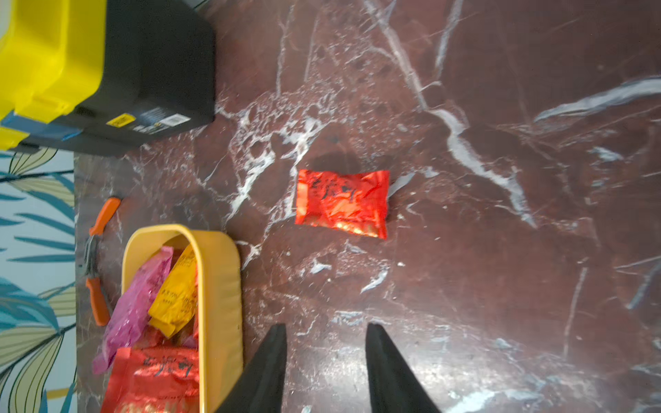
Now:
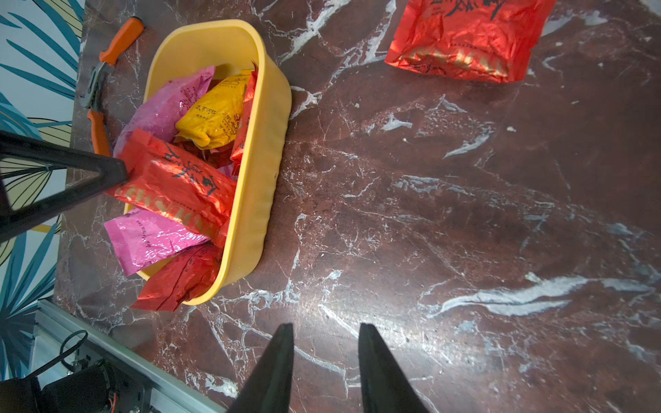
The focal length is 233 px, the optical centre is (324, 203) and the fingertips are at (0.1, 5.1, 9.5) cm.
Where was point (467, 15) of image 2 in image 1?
[334, 199]
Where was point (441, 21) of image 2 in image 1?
[320, 203]
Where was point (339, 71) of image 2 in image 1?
[269, 226]
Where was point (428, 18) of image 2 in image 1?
[312, 198]
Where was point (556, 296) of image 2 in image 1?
[476, 411]
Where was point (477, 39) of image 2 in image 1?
[347, 214]
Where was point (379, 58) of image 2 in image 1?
[294, 213]
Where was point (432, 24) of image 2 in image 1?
[316, 203]
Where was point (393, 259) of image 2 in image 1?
[346, 390]
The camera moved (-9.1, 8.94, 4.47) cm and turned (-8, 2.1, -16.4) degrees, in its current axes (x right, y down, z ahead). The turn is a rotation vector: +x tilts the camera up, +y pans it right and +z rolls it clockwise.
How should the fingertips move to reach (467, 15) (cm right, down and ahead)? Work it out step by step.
Match in image 1: (334, 199)
Lens distortion: small, but non-square pixels can throw off triangulation
Depth by eye ≈ 15.9 cm
Right of the camera ≈ 9.8 cm
Down from the camera ≈ -12.0 cm
From the fingertips = (right, down, depth) - fingertips = (9.8, -12.0, 15.9) - (0.1, 5.1, 9.5) = (9.7, -17.1, 6.4) cm
Would closing now pinch that exact spot? no
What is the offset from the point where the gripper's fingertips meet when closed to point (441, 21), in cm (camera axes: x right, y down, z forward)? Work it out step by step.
Match in image 1: (320, 203)
Lens distortion: small, but non-square pixels can throw off triangulation
Depth by eye ≈ 16.7 cm
Right of the camera ≈ 8.5 cm
Down from the camera ≈ -12.2 cm
From the fingertips = (right, down, depth) - fingertips = (8.5, -12.2, 16.7) - (0.1, 5.1, 9.5) = (8.4, -17.3, 7.2) cm
Would closing now pinch that exact spot? no
